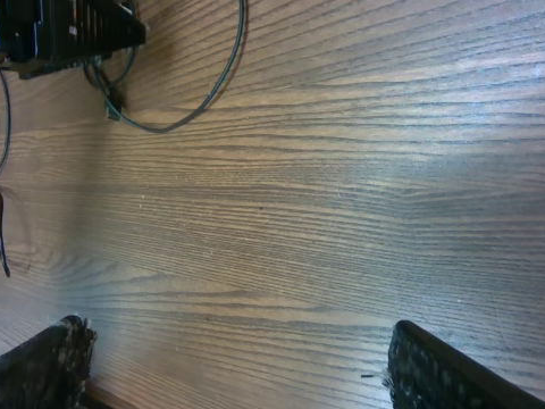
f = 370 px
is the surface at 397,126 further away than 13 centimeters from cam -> yes
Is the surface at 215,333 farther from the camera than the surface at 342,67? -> yes
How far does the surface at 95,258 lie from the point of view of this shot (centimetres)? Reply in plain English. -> The depth is 42.8 centimeters.
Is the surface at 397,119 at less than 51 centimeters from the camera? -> yes
